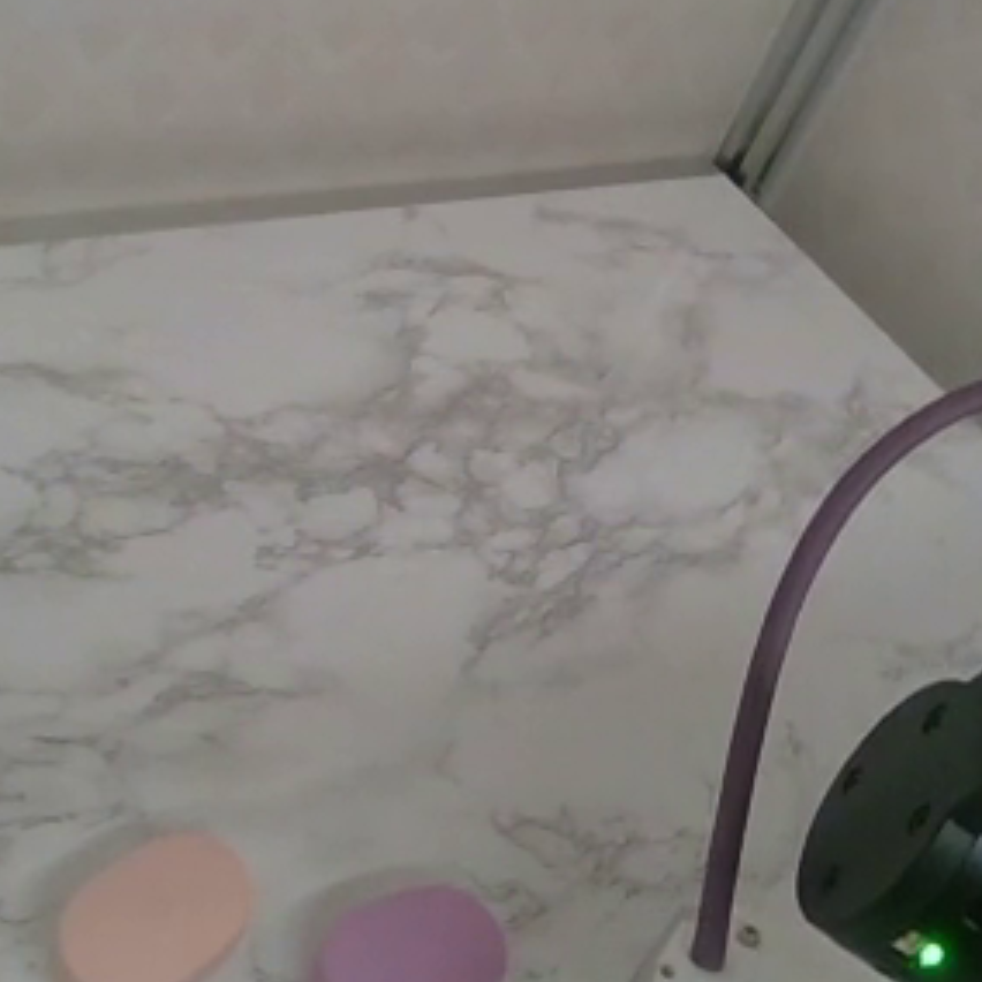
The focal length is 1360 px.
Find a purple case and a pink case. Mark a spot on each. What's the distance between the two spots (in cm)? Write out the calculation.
Purple case: at (409, 966), depth ≈ 40.1 cm
Pink case: at (157, 928), depth ≈ 38.4 cm
Gap across the image ≈ 7.3 cm
Depth gap = 40.1 − 38.4 = 1.7 cm
Straight-line distance = √(gap across the image² + depth gap²) = √(7.3² + 1.7²) = 7.5 cm
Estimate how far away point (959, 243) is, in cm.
83.8
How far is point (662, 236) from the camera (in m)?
0.80
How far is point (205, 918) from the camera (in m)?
0.39
